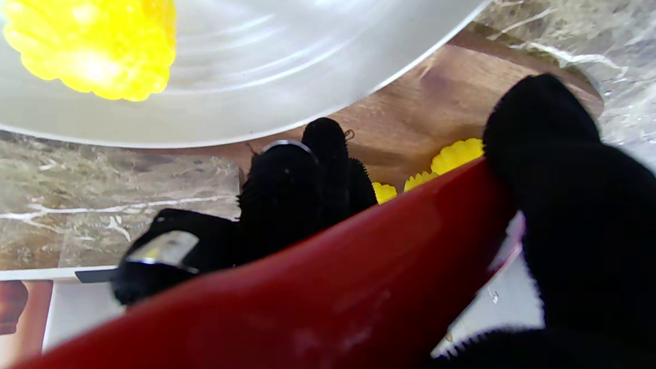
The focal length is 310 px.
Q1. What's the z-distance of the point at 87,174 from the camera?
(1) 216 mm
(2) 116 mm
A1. 1

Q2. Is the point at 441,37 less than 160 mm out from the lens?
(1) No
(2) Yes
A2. 2

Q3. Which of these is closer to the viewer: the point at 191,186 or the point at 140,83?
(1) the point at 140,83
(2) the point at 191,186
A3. 1

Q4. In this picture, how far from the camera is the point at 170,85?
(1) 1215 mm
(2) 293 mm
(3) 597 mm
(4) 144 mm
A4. 4

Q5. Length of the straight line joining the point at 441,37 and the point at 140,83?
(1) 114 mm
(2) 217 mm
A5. 1

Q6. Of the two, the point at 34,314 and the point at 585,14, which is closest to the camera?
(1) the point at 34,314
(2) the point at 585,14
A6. 2

